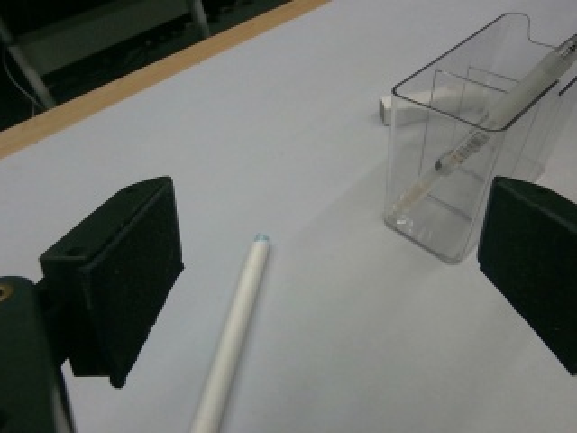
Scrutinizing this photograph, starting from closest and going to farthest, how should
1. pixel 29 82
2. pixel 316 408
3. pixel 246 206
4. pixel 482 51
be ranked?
1. pixel 316 408
2. pixel 482 51
3. pixel 246 206
4. pixel 29 82

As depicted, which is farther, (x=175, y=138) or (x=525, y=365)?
(x=175, y=138)

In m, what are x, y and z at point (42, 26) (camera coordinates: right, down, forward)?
(-0.941, -0.729, 1.524)

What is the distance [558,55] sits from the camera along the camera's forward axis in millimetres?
169

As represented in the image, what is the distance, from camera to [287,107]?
0.395m

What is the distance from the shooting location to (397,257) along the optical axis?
252mm

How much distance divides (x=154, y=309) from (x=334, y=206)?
21.4cm

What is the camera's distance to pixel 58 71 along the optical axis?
5.481 ft

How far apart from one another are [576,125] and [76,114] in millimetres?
519

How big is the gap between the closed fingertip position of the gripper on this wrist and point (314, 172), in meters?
0.216

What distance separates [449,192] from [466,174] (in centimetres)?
1.7

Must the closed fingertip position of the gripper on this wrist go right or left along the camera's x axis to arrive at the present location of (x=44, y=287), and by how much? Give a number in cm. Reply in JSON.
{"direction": "left", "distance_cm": 5.2}

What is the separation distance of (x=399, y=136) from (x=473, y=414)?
144 millimetres

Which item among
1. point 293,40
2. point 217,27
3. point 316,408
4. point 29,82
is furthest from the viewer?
point 217,27

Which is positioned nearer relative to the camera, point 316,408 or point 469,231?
point 316,408

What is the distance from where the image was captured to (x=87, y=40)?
1.650 meters

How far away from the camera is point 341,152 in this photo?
0.334 m

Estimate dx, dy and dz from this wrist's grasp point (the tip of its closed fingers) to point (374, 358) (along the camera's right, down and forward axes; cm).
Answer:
(3.8, 8.1, 10.1)

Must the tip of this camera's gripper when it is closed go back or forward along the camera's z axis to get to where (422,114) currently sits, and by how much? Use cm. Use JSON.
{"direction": "forward", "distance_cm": 8.4}

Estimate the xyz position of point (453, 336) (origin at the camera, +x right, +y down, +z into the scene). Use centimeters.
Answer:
(9.1, 6.6, 21.1)

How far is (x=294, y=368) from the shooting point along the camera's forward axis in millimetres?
210

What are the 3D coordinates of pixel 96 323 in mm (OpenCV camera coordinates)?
(-34, 19, 70)

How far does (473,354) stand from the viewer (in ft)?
0.666

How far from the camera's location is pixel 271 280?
0.828ft

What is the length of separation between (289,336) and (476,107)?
17.7 cm

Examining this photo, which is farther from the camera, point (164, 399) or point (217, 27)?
point (217, 27)

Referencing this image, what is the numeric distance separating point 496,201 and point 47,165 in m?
0.401
